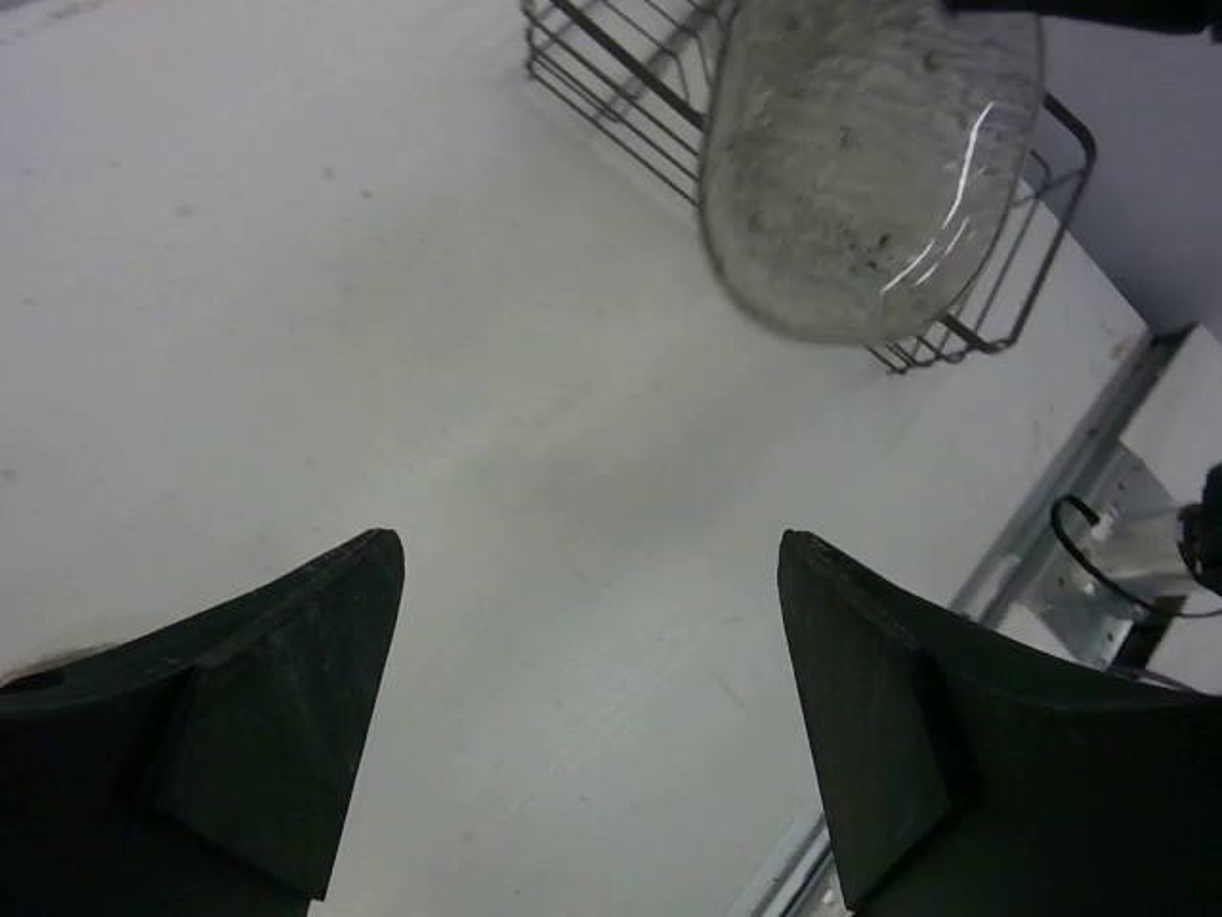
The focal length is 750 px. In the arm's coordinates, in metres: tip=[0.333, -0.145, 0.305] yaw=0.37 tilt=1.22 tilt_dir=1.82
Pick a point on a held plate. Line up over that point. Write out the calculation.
Held plate: at (869, 163)
Spot straight below the gripper: (436, 655)
Offset right in the image ~ 0.124 m
Offset up in the image ~ 0.167 m
Image right, in the arm's axes = (cos(yaw), sin(yaw)) = (cos(0.37), sin(0.37)) = (0.932, 0.362)
Image up, in the arm's axes = (-sin(yaw), cos(yaw)) = (-0.362, 0.932)
Move = offset right * image right + offset up * image up = 0.124 * (0.932, 0.362) + 0.167 * (-0.362, 0.932) = (0.055, 0.201) m
Target = tip + move = (0.333, -0.145) + (0.055, 0.201) = (0.388, 0.056) m
Length of the move = sqrt(0.055**2 + 0.201**2) = 0.208 m
Already lined up (within 0.02 m)? 0.208 >= 0.02, so no
